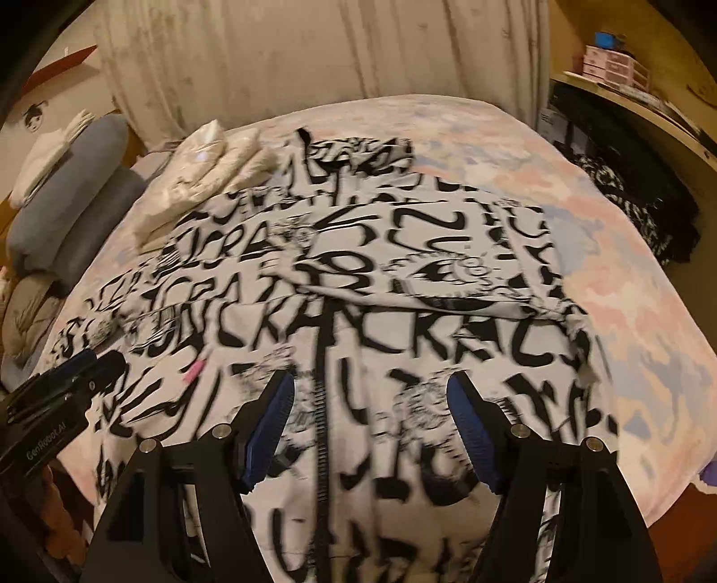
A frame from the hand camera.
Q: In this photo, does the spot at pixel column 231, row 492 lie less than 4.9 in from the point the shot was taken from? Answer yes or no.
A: Yes.
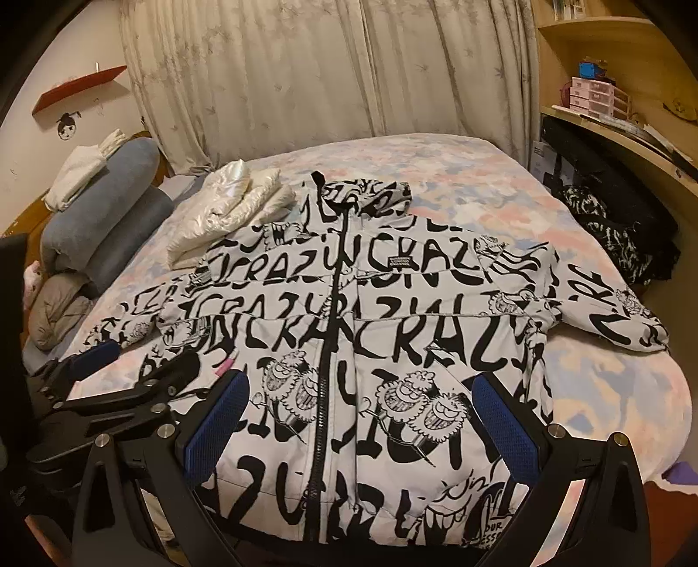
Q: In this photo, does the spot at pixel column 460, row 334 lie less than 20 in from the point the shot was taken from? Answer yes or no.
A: Yes.
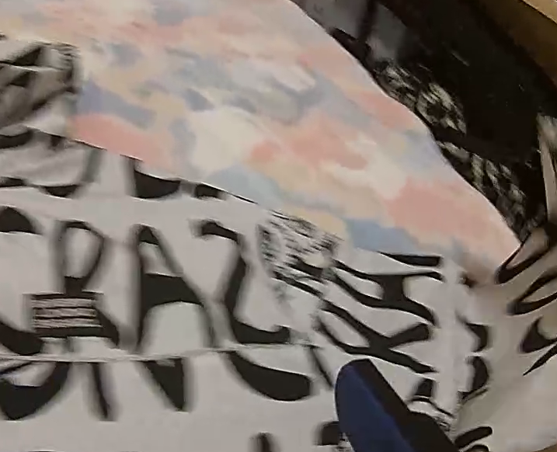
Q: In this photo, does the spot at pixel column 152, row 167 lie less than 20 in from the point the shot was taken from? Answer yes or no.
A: Yes.
